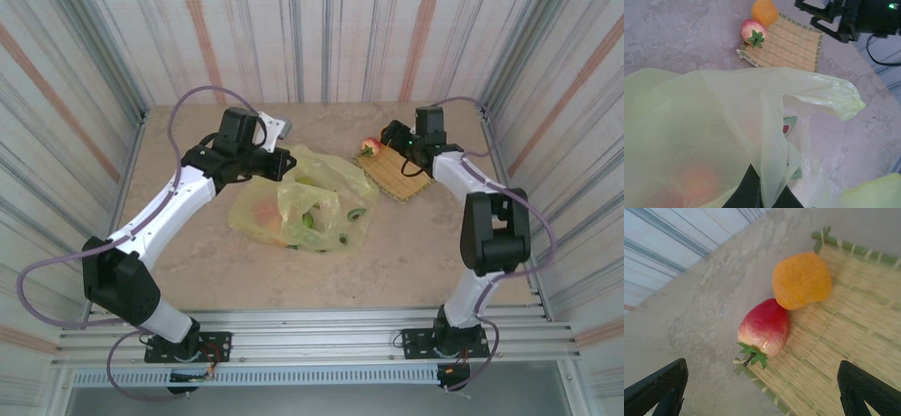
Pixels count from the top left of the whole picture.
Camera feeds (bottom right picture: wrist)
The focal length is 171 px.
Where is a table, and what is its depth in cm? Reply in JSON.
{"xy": [702, 308], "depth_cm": 35.0}
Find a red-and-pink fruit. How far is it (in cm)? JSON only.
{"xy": [764, 325], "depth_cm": 18.7}
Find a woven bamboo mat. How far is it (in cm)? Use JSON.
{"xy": [849, 338], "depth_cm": 18.7}
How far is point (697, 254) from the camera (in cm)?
38.1
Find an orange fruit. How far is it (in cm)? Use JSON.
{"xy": [801, 279], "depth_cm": 16.7}
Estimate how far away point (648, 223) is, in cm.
29.8
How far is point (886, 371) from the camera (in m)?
0.163
